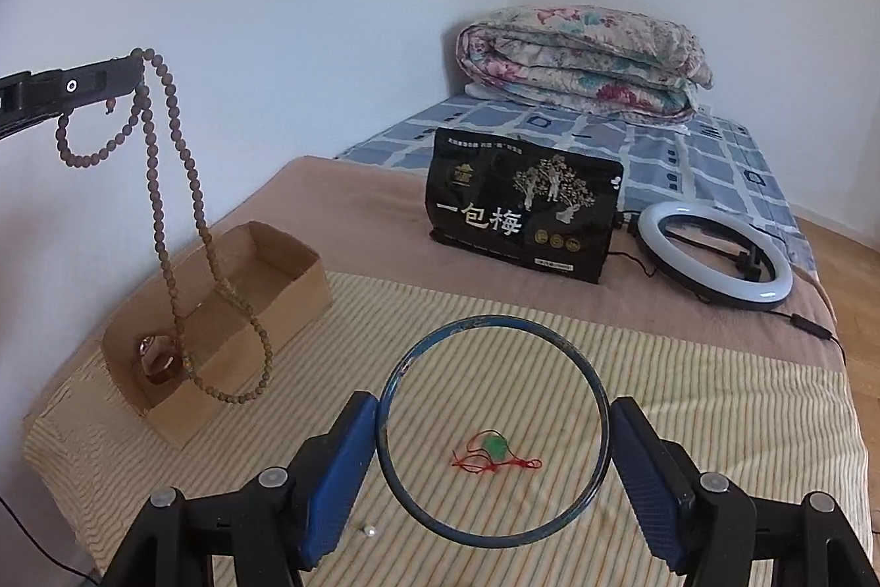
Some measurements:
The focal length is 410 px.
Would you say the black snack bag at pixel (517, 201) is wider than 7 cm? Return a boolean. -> true
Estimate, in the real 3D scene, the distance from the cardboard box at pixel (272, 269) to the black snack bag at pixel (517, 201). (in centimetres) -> Estimated: 32.5 cm.
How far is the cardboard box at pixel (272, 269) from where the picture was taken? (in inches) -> About 18.6 in.
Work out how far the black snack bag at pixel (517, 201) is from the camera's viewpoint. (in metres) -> The camera is 0.475 m from the black snack bag at pixel (517, 201).
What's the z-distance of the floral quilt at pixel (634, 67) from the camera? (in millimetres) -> Estimated at 947 mm.
